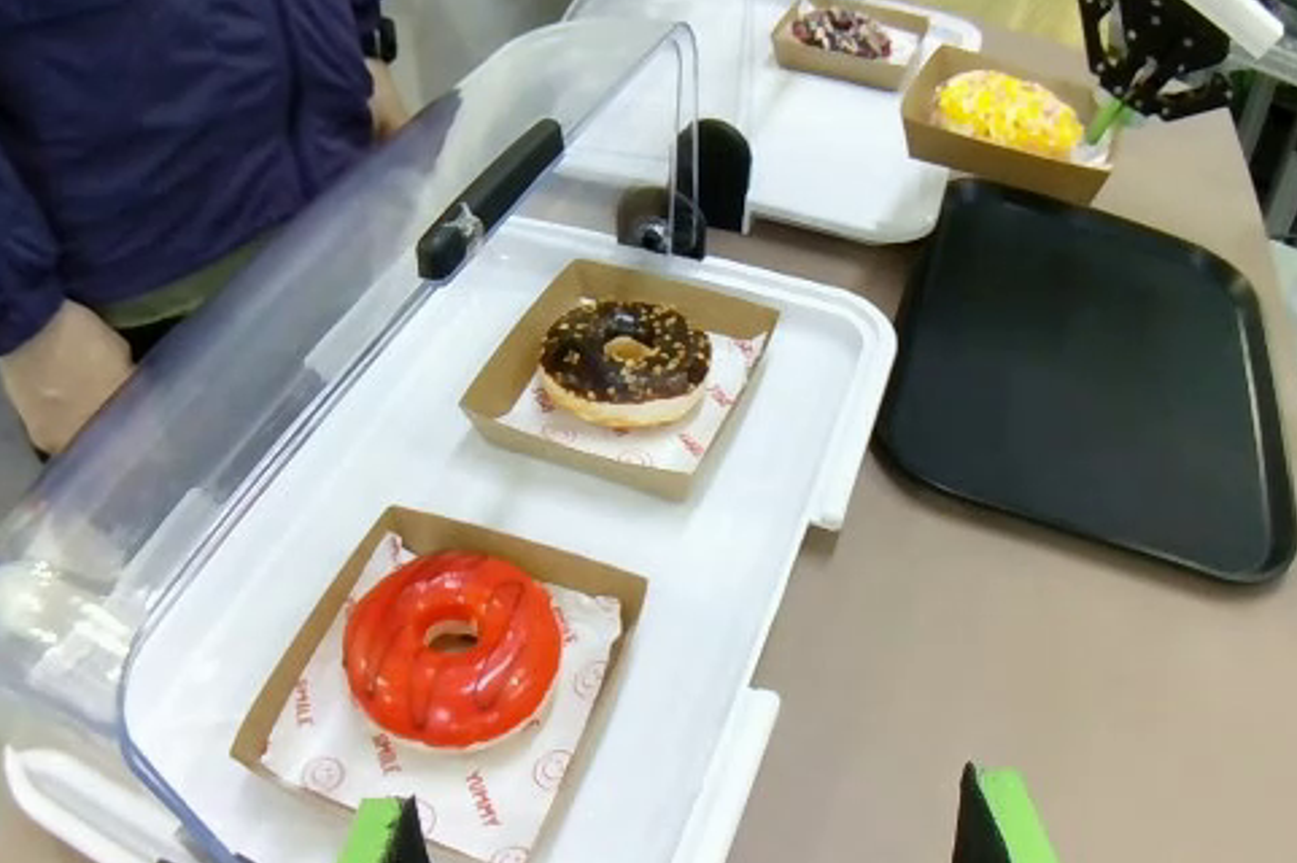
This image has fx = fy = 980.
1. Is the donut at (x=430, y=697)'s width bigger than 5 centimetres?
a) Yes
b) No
a)
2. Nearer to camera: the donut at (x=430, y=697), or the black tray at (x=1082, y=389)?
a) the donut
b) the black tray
a)
